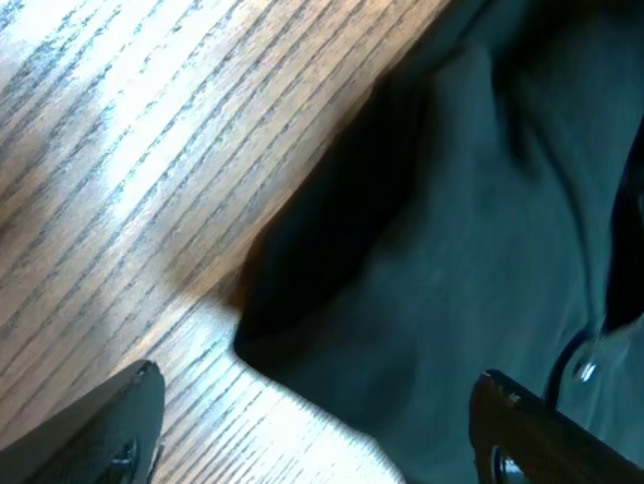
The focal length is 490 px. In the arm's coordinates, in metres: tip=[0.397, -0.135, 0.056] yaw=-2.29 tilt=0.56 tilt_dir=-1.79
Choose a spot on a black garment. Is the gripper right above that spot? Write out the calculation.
Black garment: pixel (364, 286)
Where the gripper would land: (216, 285)
Offset right in the picture ≈ 0.044 m
Offset up in the picture ≈ -0.001 m
Picture right, in the arm's axes = (cos(yaw), sin(yaw)) = (cos(-2.29), sin(-2.29)) = (-0.659, -0.752)
Picture up, in the arm's axes = (-sin(yaw), cos(yaw)) = (0.752, -0.659)
Move = offset right · picture right + offset up · picture up = 0.044 · (-0.659, -0.752) + (-0.001) · (0.752, -0.659) = (-0.030, -0.032) m
Goal = tip + move = (0.397, -0.135) + (-0.030, -0.032) = (0.367, -0.167) m
Distance to move = √((-0.030)² + (-0.032)²) = 0.044 m
Lined up (within 0.02 m)? 0.044 ≥ 0.02, so no
